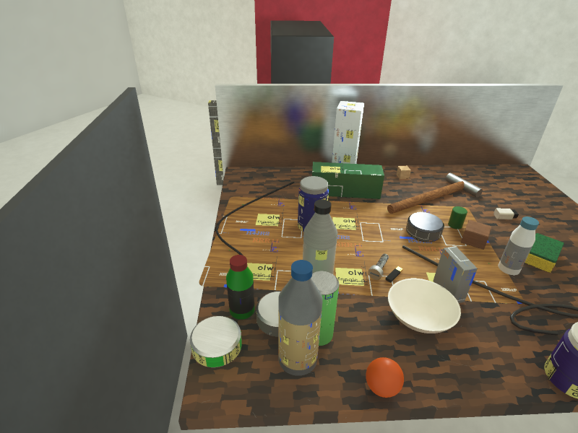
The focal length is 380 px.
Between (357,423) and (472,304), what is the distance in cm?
86.9

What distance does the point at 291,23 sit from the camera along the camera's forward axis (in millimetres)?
1889

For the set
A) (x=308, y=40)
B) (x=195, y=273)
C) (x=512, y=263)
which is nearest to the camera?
(x=512, y=263)

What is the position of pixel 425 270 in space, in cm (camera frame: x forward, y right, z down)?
(82.8, 29.7, 11.7)

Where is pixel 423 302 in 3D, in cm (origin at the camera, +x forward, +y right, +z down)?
(74.4, 26.4, 16.8)

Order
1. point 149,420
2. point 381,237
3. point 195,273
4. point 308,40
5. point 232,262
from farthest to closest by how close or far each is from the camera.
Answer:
point 195,273 > point 308,40 > point 149,420 > point 381,237 > point 232,262

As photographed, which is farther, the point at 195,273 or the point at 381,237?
the point at 195,273

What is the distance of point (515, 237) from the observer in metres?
0.781

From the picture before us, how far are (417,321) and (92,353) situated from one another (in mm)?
661

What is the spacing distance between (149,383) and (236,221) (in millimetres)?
604

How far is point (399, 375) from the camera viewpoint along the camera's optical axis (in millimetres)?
564

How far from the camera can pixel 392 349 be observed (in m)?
0.659

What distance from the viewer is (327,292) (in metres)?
0.588

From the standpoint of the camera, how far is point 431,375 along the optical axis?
619 millimetres

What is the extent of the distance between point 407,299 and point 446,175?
553mm

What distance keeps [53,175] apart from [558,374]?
0.891 metres

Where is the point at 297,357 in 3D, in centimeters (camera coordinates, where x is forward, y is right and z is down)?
(58.8, 1.3, 21.9)

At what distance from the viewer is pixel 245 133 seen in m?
1.158

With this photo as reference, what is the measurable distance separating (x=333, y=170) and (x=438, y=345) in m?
0.538

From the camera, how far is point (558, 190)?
44.28 inches

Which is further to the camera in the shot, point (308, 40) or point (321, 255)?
point (308, 40)

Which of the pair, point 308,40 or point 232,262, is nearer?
point 232,262

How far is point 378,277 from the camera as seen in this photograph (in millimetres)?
791
